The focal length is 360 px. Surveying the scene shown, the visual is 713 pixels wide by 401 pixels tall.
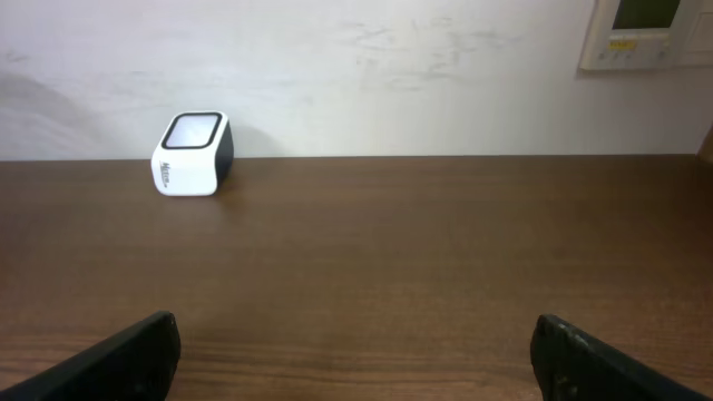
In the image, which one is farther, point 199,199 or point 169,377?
point 199,199

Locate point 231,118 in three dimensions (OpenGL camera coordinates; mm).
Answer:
(-206, 136, -608)

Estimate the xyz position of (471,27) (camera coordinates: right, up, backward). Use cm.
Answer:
(17.6, 25.5, -53.3)

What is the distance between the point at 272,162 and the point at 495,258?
1.302 ft

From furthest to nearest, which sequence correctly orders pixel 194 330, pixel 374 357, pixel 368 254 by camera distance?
1. pixel 368 254
2. pixel 194 330
3. pixel 374 357

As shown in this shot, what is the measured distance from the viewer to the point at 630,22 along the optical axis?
1.681 ft

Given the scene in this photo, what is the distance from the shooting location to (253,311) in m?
0.327

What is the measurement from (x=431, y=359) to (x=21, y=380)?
311 mm

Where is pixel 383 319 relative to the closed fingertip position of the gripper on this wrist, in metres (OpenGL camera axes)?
(0.027, -0.070, -0.222)

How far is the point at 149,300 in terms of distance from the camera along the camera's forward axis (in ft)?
1.123

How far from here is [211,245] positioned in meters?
0.415

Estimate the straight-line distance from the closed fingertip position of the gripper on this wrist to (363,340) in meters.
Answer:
0.218

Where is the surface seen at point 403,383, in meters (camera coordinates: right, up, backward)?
(0.037, -0.135, -0.263)

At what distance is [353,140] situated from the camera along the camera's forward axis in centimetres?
62.4

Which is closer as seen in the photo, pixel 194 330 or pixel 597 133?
pixel 194 330

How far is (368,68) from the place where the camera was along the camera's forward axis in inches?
22.25

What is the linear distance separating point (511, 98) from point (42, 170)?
796mm

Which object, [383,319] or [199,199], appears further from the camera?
[199,199]

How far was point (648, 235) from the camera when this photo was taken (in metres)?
0.416

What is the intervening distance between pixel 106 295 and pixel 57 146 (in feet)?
1.479

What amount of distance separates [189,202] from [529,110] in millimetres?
547

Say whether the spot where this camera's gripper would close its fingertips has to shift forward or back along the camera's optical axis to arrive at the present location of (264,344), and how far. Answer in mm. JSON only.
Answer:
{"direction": "forward", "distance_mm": 200}

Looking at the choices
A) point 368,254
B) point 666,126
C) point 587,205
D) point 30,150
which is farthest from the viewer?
point 30,150

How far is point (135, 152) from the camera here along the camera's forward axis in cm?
64.1

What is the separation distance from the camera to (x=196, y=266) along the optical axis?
1.259 feet

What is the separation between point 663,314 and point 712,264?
0.395 ft

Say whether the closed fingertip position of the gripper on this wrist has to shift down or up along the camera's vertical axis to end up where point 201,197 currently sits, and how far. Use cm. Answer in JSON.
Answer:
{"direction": "up", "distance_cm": 3.7}
